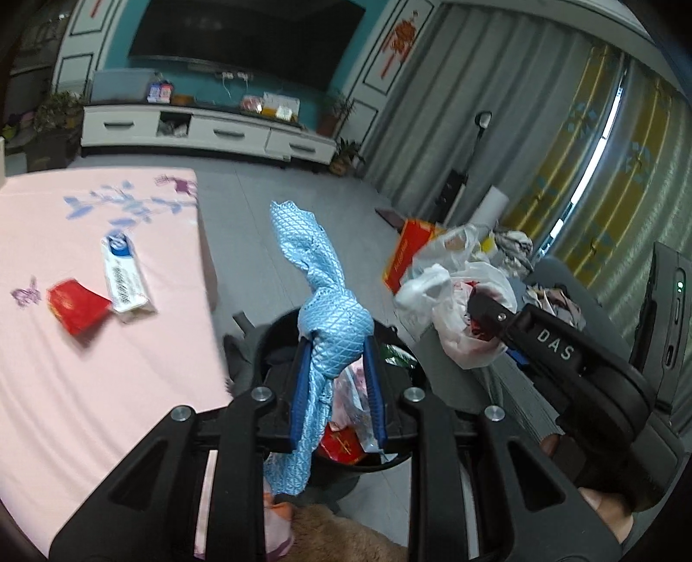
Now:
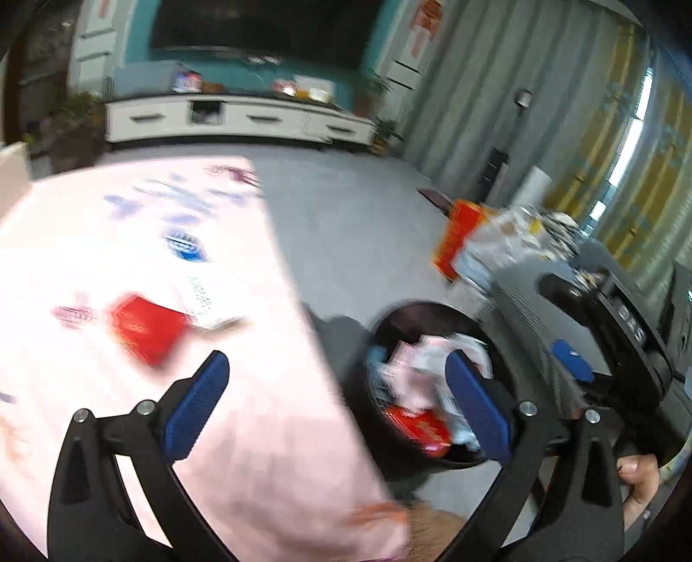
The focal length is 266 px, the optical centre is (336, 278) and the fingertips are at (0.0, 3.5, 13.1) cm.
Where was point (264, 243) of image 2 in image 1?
[187, 247]
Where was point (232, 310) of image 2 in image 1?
[144, 300]
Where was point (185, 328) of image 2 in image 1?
[106, 311]
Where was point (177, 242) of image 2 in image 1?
[113, 241]
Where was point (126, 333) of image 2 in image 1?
[57, 308]
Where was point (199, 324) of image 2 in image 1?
[117, 308]
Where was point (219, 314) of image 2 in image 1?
[133, 302]
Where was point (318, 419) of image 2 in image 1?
[207, 402]
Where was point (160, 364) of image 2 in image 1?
[85, 341]
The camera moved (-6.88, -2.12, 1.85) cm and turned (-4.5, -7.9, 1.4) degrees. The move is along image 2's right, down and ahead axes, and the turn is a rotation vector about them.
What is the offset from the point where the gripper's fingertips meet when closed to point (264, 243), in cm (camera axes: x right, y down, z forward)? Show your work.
Match in image 1: (187, 247)
Lens distortion: too large to triangulate
Estimated depth ≈ 33.3 cm
Right of the camera ≈ -9.2 cm
Down from the camera ≈ -4.5 cm
From the fingertips = (right, down, depth) - fingertips = (-9.2, -4.5, 33.3) - (0.0, 3.5, 13.1) = (-9.2, -8.0, 20.2) cm
If I closed now, would that point be between the fingertips? no
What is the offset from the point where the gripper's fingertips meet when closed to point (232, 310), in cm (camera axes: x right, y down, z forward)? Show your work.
Match in image 1: (144, 300)
Lens distortion: too large to triangulate
Estimated depth ≈ 22.4 cm
Right of the camera ≈ -9.3 cm
Down from the camera ≈ 2.9 cm
From the fingertips = (right, down, depth) - fingertips = (-9.3, 2.9, 22.4) - (0.0, 3.5, 13.1) = (-9.3, -0.6, 9.3) cm
If I closed now, would that point be between the fingertips? no
